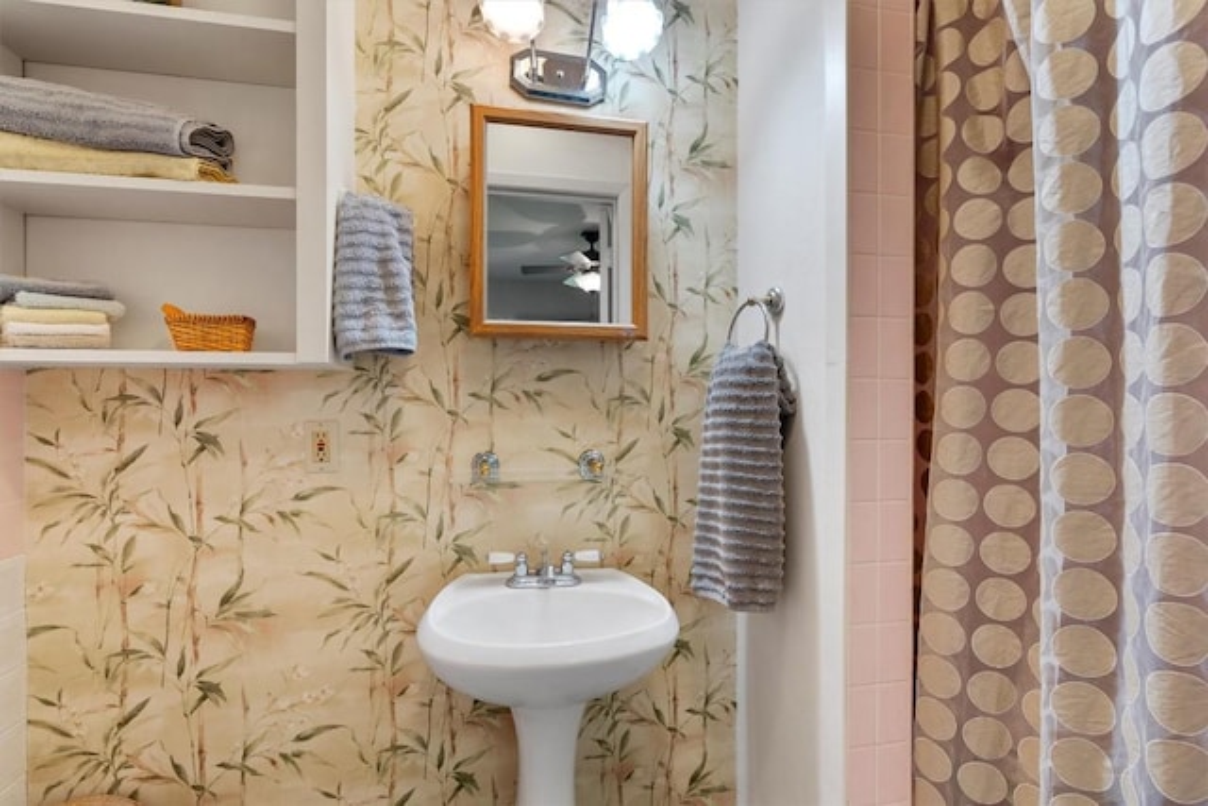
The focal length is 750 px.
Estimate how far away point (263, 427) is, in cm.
150.0
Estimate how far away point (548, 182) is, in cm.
158.4
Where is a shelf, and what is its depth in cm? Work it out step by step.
Location: (144, 359)
Edges: (0, 355), (295, 363)
Apparent size = sqrt((295 - 0)^2 + (363 - 355)^2) = 295 px
Real size ≈ 50.1 cm
Depth = focal length * real size / apparent size = 750 * 50.1 / 295 = 127.4 cm
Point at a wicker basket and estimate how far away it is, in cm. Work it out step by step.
Location: (210, 331)
Edges: (165, 321), (253, 335)
Apparent size = sqrt((253 - 165)^2 + (335 - 321)^2) = 89 px
Real size ≈ 15.8 cm
Depth = focal length * real size / apparent size = 750 * 15.8 / 89 = 133.1 cm
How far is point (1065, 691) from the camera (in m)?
0.93
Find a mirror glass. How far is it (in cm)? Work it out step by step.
Location: (557, 225)
Edges: (548, 112), (567, 336)
Apparent size = sqrt((567 - 548)^2 + (336 - 112)^2) = 225 px
Real size ≈ 47.6 cm
Depth = focal length * real size / apparent size = 750 * 47.6 / 225 = 158.7 cm
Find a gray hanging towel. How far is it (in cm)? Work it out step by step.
Location: (742, 480)
Edges: (735, 608), (750, 346)
Apparent size = sqrt((750 - 735)^2 + (608 - 346)^2) = 262 px
Real size ≈ 48.9 cm
Depth = focal length * real size / apparent size = 750 * 48.9 / 262 = 140.0 cm
